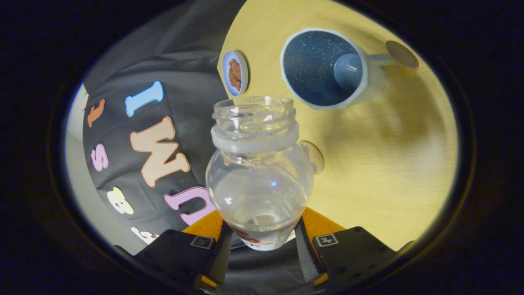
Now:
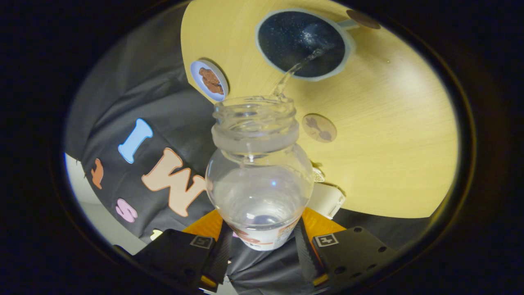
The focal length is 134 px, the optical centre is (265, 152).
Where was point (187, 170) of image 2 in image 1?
[175, 145]
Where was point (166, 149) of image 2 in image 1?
[166, 117]
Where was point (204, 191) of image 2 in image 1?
[180, 171]
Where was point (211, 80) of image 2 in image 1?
[235, 73]
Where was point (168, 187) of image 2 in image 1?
[149, 153]
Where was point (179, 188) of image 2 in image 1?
[159, 158]
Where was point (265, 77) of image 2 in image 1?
[282, 89]
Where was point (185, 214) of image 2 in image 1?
[152, 184]
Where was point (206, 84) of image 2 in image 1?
[229, 75]
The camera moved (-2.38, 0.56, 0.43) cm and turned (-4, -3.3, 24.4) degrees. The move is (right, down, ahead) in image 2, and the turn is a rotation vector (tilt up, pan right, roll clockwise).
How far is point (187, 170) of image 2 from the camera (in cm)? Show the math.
Match in image 1: (175, 145)
Lens distortion: too large to triangulate
Estimated depth: about 62.9 cm
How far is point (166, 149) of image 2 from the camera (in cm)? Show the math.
Match in image 1: (166, 117)
Lens distortion: too large to triangulate
Estimated depth: about 59.2 cm
